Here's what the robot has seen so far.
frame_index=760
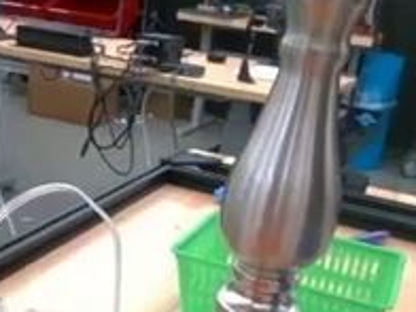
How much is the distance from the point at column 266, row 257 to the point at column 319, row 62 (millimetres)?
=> 96
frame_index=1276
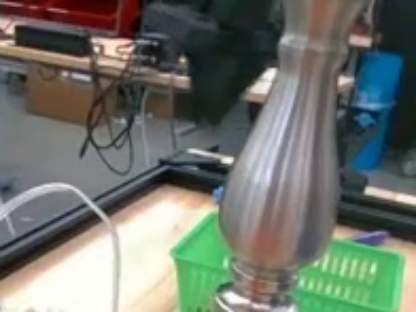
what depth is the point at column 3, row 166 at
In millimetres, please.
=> 2978
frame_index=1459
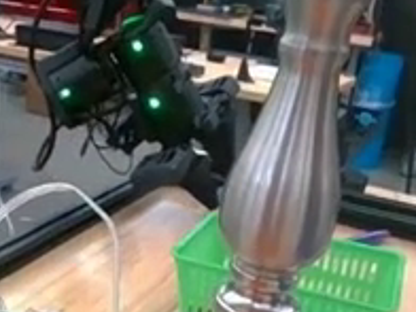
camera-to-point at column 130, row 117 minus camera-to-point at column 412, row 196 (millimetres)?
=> -141
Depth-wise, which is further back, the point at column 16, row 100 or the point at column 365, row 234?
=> point at column 16, row 100
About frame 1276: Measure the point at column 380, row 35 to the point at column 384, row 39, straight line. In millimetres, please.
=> 31
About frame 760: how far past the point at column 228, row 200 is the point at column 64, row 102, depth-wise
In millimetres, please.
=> 3205
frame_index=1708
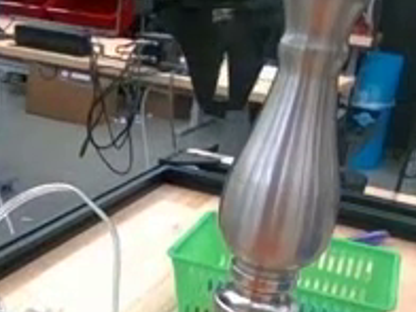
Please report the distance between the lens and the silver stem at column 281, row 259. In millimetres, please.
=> 344
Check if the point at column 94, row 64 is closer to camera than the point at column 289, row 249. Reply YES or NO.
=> NO
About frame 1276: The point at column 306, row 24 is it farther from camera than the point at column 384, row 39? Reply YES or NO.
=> NO
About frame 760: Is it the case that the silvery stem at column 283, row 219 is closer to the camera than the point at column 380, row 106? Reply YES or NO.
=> YES
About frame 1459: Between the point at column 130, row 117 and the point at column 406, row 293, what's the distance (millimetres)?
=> 317
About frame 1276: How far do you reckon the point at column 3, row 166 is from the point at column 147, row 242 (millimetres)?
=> 2498
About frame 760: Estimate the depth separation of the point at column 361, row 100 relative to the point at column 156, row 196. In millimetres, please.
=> 2683
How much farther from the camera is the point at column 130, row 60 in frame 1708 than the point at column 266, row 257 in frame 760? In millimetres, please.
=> 1780
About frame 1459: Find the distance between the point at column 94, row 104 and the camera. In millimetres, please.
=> 691
